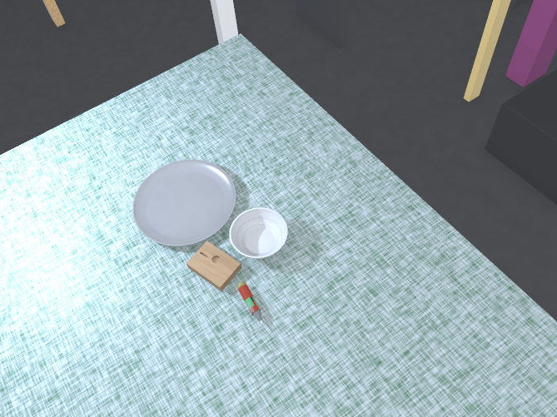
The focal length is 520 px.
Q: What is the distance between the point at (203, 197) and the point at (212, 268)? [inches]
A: ~7 inches
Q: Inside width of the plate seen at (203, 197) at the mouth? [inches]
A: ~8 inches
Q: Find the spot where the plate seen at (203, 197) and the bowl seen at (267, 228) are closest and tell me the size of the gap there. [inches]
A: ~1 inch
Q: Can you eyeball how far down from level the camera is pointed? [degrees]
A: ~56 degrees
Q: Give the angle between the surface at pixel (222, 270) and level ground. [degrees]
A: ~0 degrees
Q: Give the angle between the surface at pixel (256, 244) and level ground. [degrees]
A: ~0 degrees
